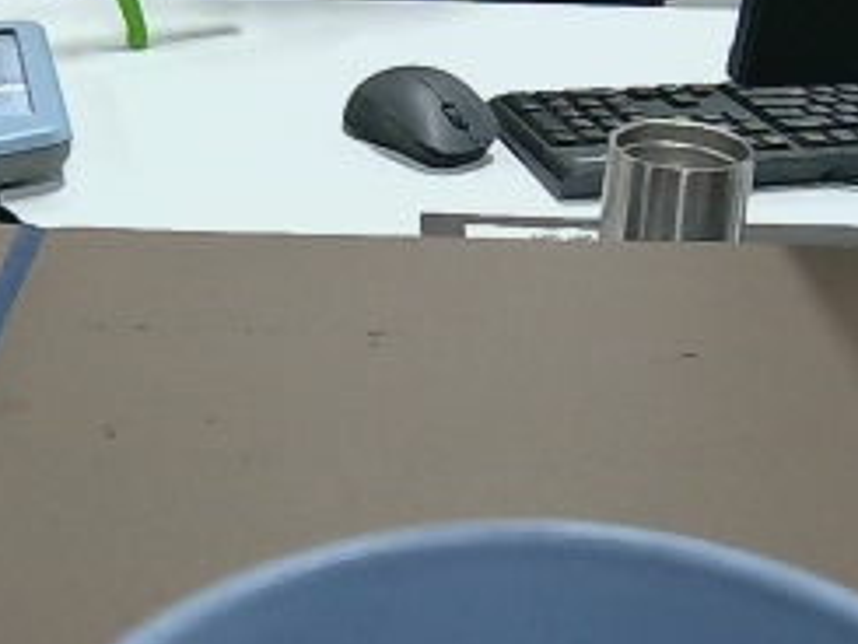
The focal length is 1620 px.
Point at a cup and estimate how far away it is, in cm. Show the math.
Location: (674, 183)
Opposite edges: (604, 180), (751, 180)
Size in pixels = 751 − 604 = 147 px
Actual size ≈ 5.6 cm
Distance = focal length × actual size / size in pixels = 1620 × 5.6 / 147 = 61.7 cm
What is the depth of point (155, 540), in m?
0.416
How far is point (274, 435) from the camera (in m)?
0.464
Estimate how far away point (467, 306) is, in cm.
54.6
